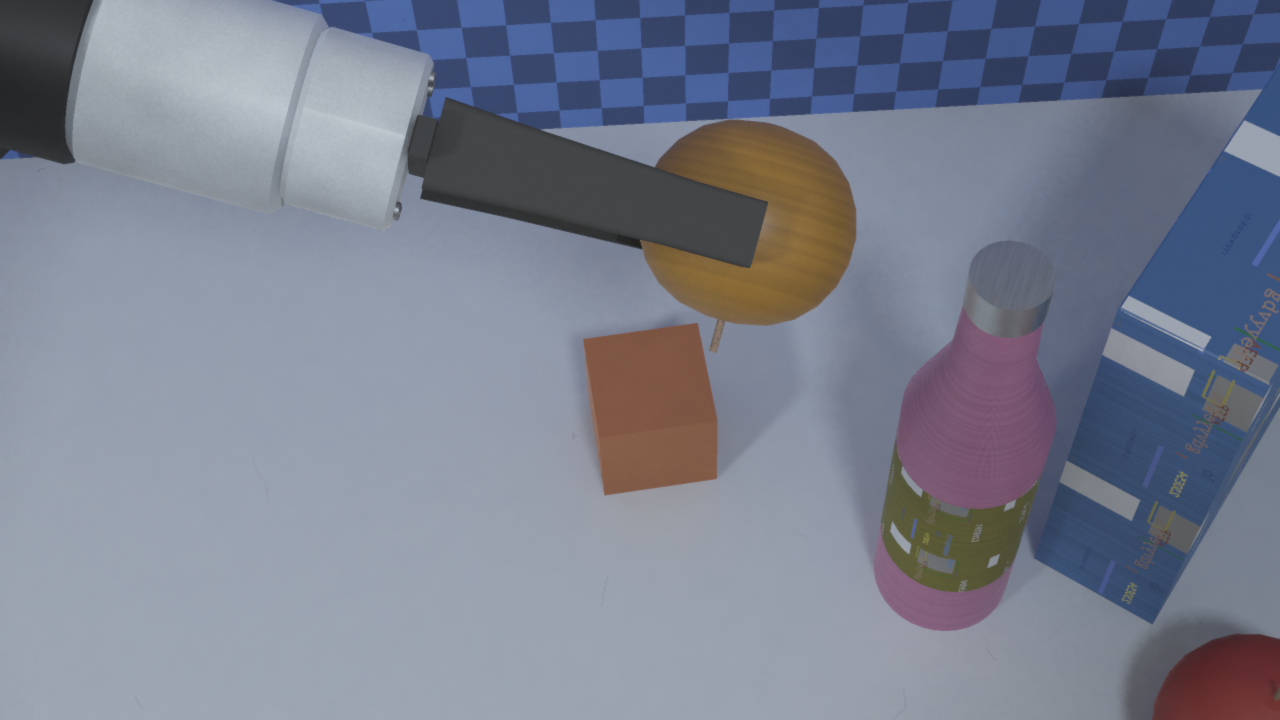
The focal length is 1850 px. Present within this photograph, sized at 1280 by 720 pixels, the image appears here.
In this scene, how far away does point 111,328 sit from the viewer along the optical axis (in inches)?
36.34

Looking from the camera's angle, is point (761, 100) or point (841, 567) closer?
point (841, 567)

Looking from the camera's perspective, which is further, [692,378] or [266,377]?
[266,377]

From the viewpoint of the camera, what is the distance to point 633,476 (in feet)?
2.799

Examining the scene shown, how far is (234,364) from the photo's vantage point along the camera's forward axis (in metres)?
0.909

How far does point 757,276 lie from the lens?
1.776 feet

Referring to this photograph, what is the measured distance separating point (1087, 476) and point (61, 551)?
1.521ft

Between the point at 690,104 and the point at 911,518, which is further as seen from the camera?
the point at 690,104

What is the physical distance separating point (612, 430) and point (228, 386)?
206 millimetres

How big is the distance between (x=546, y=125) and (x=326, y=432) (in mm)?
211

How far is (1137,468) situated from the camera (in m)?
0.738

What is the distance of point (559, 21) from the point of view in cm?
91.6

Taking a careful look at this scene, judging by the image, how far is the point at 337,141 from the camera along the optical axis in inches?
20.18

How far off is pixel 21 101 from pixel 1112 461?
1.455 ft

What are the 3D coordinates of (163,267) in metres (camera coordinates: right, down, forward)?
(-0.243, -0.047, 0.943)

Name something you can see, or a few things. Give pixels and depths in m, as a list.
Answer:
- bottle (970, 449): 0.698 m

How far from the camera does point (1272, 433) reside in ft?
2.862

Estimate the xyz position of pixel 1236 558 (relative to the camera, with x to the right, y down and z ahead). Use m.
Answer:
(0.270, 0.090, 0.838)
